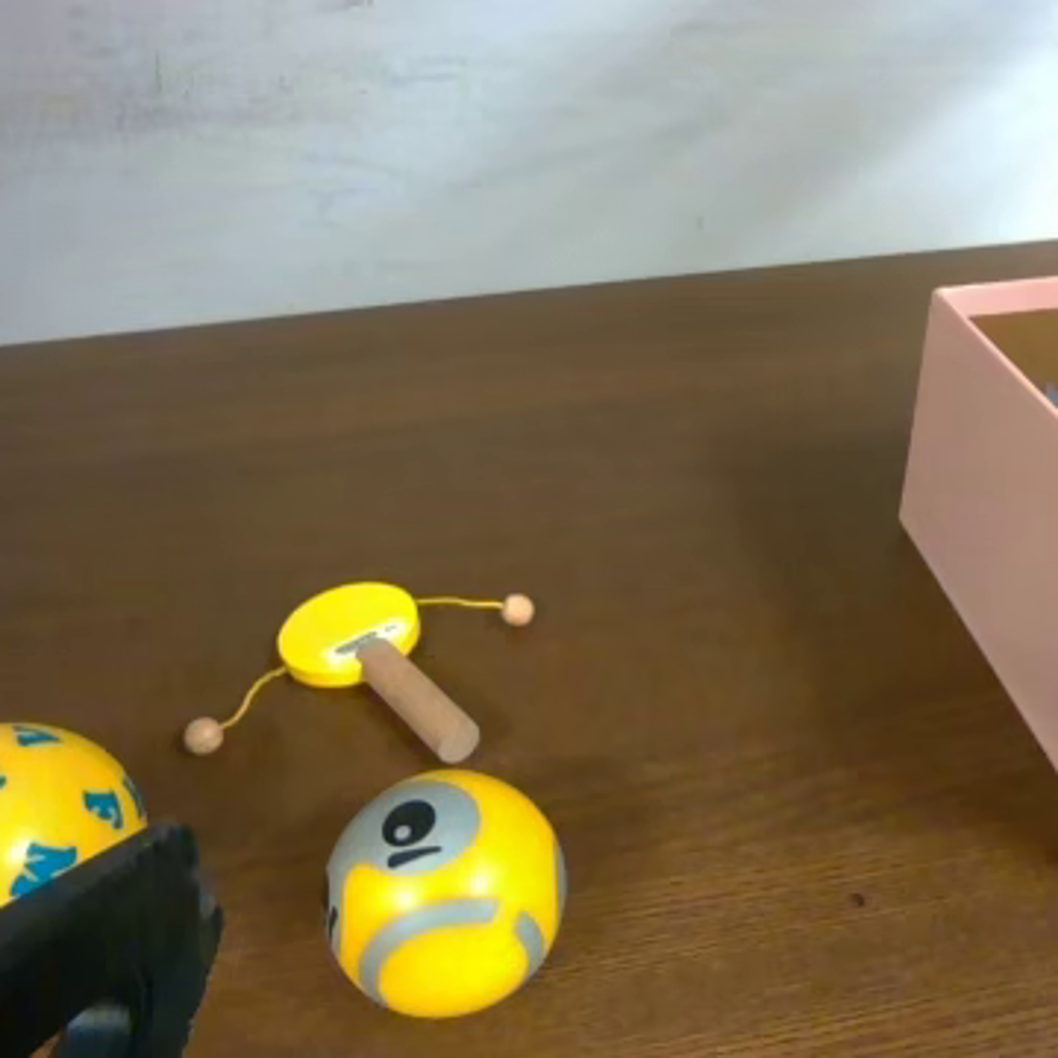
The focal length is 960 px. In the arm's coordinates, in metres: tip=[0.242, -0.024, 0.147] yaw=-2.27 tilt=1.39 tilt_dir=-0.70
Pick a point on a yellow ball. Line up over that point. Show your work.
Yellow ball: pixel (7, 803)
Spot straight below the gripper: below the image
Gap right in the image ≈ -0.160 m
Gap up in the image ≈ 0.084 m
Image right, in the arm's axes = (cos(yaw), sin(yaw)) = (cos(-2.27), sin(-2.27)) = (-0.644, -0.765)
Image up, in the arm's axes = (-sin(yaw), cos(yaw)) = (0.765, -0.644)
Move = gap right × image right + gap up × image up = -0.160 × (-0.644, -0.765) + 0.084 × (0.765, -0.644) = (0.167, 0.068) m
New position = tip + move = (0.242, -0.024) + (0.167, 0.068) = (0.409, 0.044) m
Length of the move = √(0.167² + 0.068²) = 0.180 m
Already lined up (within 0.02 m)? 0.180 ≥ 0.02, so no
